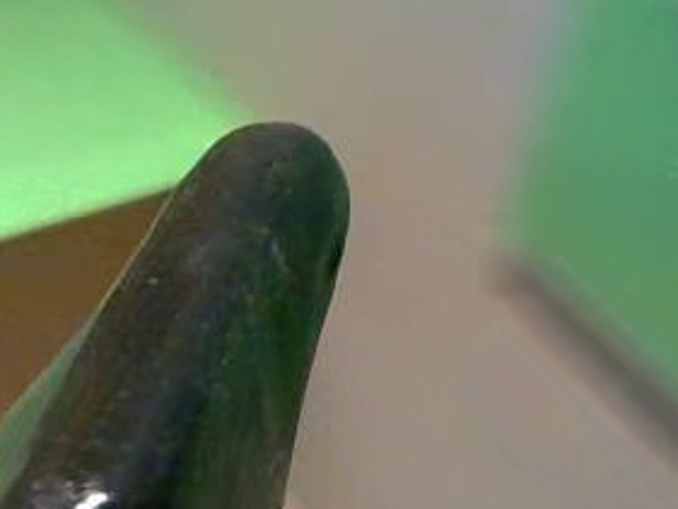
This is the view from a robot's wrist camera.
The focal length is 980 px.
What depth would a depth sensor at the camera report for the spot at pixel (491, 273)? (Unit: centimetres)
57.7 centimeters.
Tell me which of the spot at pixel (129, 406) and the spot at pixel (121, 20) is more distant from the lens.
The spot at pixel (121, 20).
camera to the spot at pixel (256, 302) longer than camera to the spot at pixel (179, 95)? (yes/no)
No.
